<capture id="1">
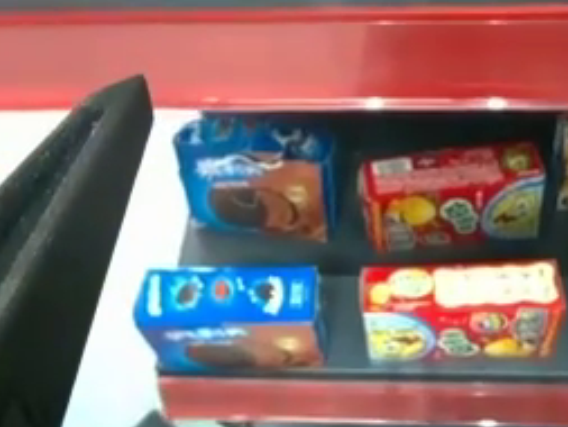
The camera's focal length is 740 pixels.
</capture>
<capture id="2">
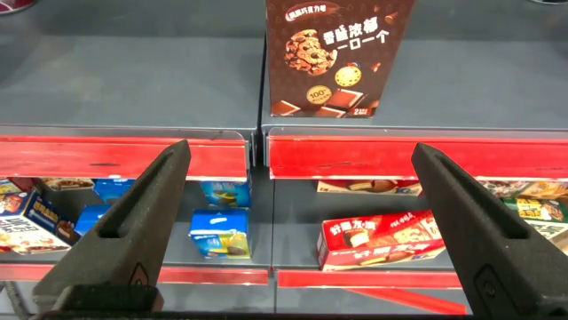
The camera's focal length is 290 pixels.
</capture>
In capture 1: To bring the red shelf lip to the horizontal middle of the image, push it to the left.
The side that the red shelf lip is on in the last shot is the left.
